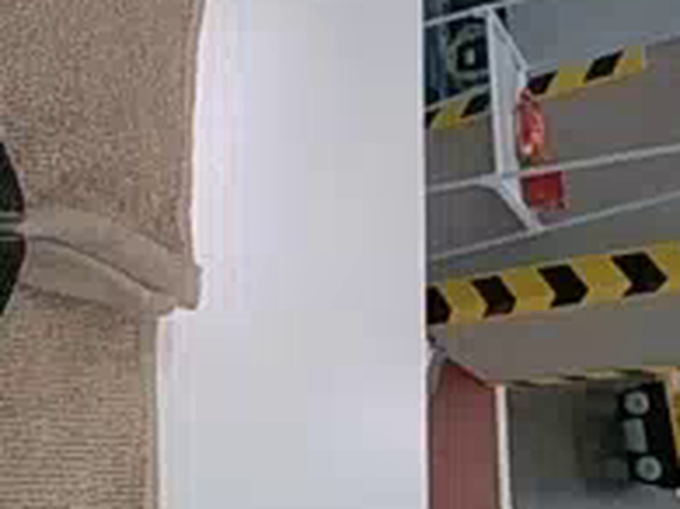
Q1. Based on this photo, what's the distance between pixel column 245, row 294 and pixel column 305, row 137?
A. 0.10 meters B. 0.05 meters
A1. A.

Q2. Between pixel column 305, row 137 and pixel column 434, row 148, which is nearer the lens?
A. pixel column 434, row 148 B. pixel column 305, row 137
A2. B.

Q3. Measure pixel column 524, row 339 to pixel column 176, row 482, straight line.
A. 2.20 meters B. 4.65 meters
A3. A.

